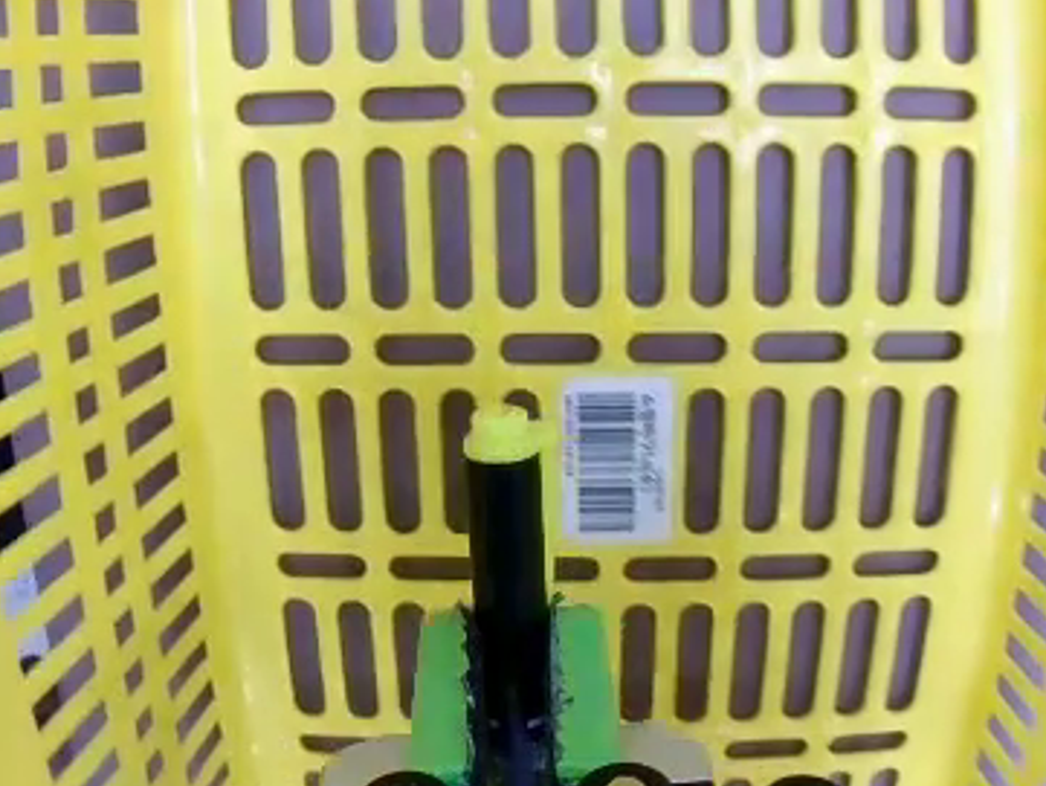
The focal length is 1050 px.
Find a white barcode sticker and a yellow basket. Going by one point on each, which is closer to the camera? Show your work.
White barcode sticker: pixel (618, 419), depth ≈ 22.9 cm
Yellow basket: pixel (870, 50), depth ≈ 20.3 cm
Compare the depths: 20.3 < 22.9
Answer: yellow basket
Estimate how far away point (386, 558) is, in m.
0.244
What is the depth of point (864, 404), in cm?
22.4
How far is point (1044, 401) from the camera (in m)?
0.208
